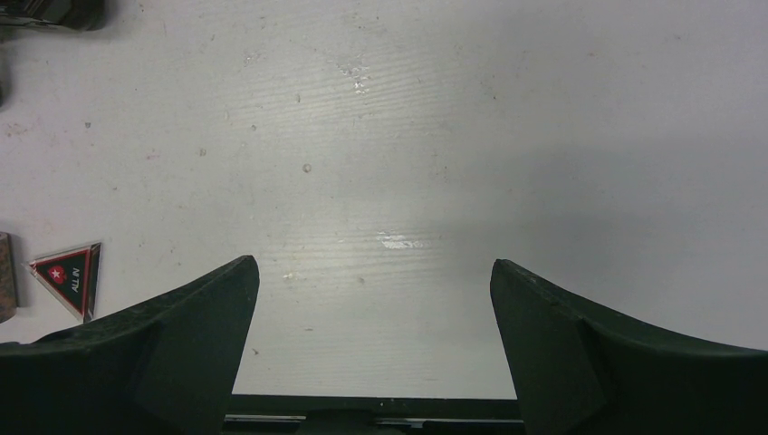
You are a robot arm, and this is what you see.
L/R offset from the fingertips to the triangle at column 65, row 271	25 centimetres to the left
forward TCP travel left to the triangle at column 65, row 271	8 centimetres
